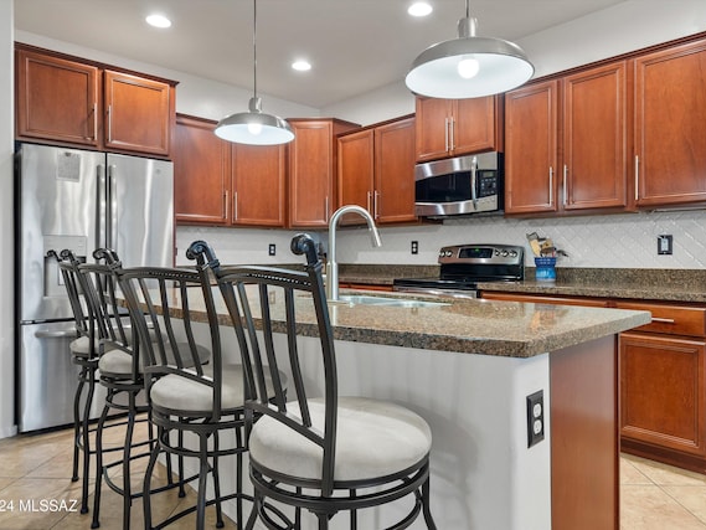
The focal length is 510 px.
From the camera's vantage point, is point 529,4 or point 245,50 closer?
point 529,4

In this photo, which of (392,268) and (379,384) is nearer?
(379,384)

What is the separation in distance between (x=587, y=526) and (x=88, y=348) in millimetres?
2071

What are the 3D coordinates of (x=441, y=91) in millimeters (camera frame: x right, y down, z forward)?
(355, -698, 2025)

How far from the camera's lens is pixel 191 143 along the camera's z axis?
4287 millimetres

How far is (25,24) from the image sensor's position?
143 inches

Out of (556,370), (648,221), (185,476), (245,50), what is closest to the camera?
(556,370)

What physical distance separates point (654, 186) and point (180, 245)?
3642 millimetres

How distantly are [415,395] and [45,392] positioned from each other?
2.77 meters

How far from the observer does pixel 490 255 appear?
3.90 meters

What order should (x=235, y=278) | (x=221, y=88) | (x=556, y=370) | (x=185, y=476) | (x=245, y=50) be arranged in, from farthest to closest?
(x=221, y=88) → (x=245, y=50) → (x=185, y=476) → (x=556, y=370) → (x=235, y=278)

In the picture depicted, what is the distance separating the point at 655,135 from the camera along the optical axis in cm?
282

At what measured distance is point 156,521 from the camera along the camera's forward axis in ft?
6.83

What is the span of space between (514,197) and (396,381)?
7.99 feet

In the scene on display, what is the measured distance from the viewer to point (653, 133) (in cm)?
283

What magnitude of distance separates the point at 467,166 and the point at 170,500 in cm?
282

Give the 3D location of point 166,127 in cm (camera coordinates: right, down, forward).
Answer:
(-137, -102, 378)

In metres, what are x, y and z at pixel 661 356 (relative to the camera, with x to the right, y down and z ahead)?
(1.58, 0.47, 2.54)

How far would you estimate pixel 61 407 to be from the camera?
10.5ft

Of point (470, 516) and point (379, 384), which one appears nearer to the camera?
point (470, 516)

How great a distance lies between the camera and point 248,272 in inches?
41.8

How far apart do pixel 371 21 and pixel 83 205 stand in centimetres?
228

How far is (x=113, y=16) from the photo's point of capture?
11.4 ft
